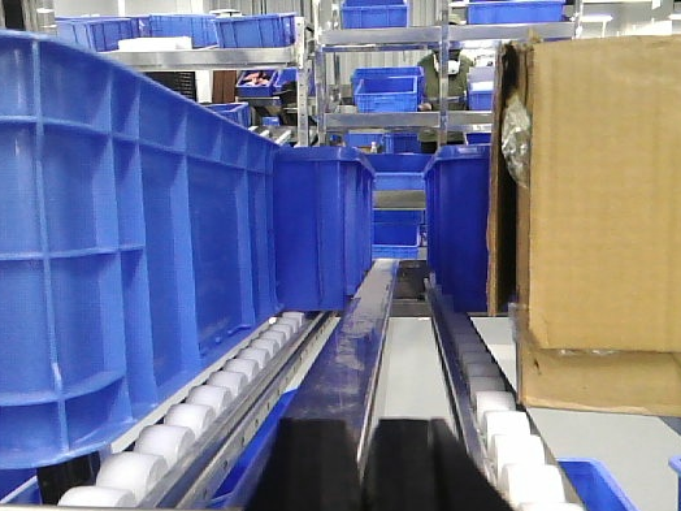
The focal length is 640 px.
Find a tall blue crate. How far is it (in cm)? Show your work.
Pixel: (102, 234)
Opposite edges: (112, 61), (112, 441)
Size in pixels = 441 − 61 = 380 px
True size ≈ 15.9 cm
Distance from the camera = focal length × true size / size in pixels = 640 × 15.9 / 380 = 26.8 cm
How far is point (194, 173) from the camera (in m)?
0.385
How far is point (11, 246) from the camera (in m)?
0.239
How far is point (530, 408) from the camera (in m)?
0.357
